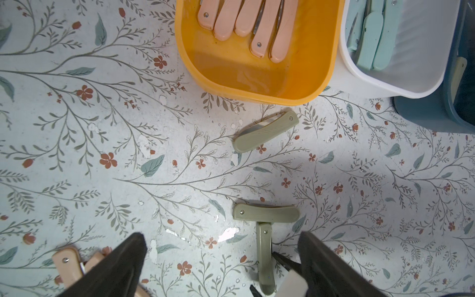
### How far is the yellow bin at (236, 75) displaced sideways from the gripper fingers? (Unit: centimetres) Return JSON. Count left as positive.
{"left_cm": -1.4}

### Measured only along the gripper's pointing direction, how far away from the fingertips is the yellow bin? (Unit: centimetres) Return JSON.
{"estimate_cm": 17.5}

### As the gripper's camera sees it, which way, up or down, to aim at the yellow bin? Return JSON.
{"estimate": "up"}

